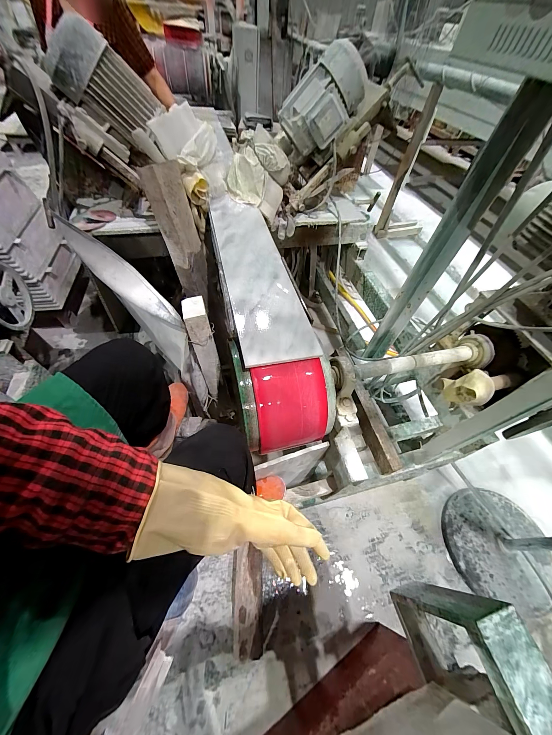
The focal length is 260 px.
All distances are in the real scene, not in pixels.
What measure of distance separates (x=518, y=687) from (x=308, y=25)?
2.955m

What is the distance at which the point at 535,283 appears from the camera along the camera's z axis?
1.400 feet

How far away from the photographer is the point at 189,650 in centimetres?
78.3

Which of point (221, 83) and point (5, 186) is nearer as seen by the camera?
point (5, 186)

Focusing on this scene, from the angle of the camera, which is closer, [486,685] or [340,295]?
[486,685]

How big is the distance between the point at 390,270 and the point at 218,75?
62.09 inches

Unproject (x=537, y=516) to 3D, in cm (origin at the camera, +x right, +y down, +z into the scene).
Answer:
(109.0, 62.3, 108.0)

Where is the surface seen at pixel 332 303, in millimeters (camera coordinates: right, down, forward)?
(328, -370, 1498)

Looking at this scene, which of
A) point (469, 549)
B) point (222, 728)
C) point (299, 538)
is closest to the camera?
point (299, 538)

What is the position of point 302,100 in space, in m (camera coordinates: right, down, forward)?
(0.072, -0.721, 0.698)

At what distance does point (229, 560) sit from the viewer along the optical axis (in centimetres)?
91.7

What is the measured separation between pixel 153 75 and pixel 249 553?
1.712 meters

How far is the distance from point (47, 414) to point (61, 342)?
135.1 centimetres

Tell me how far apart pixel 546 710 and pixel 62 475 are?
1.863ft

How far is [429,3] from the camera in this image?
151.6 cm

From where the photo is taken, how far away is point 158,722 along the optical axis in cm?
70.6

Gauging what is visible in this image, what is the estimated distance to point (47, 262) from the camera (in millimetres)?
1135

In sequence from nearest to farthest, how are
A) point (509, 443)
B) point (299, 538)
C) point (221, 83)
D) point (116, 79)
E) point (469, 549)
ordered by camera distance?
point (299, 538), point (116, 79), point (469, 549), point (509, 443), point (221, 83)

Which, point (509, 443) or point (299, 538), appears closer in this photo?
point (299, 538)

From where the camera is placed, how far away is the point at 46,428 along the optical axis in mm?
239

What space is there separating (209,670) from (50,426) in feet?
3.234

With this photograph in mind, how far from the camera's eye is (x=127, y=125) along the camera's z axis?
63.1 cm

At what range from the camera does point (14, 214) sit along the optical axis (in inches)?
40.20
